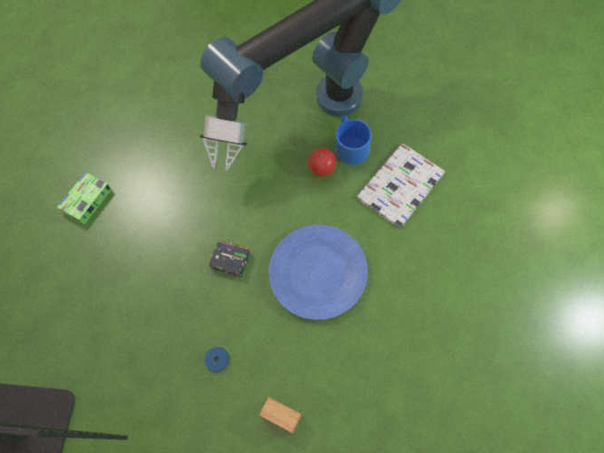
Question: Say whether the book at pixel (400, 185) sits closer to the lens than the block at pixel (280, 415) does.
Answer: Nope

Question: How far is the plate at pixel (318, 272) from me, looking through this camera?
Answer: 1.33 m

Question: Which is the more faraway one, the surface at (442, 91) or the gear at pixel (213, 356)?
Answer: The surface at (442, 91)

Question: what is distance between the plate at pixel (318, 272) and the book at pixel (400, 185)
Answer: 0.31 m

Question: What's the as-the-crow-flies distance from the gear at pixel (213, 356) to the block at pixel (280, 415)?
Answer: 0.21 m

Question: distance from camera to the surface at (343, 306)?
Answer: 1.28 m

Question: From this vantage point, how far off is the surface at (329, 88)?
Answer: 1.44 m

